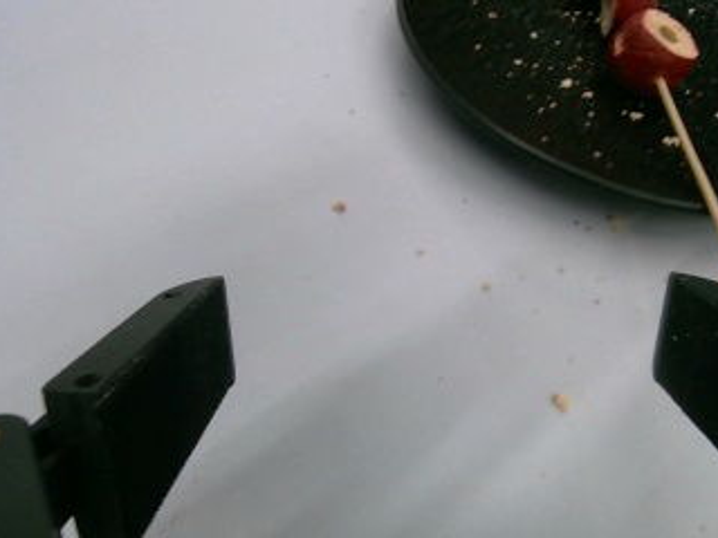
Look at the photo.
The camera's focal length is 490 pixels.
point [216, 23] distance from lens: 22 cm
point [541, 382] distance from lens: 14 cm
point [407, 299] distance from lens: 15 cm
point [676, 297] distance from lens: 8 cm
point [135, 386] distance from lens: 7 cm
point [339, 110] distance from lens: 19 cm
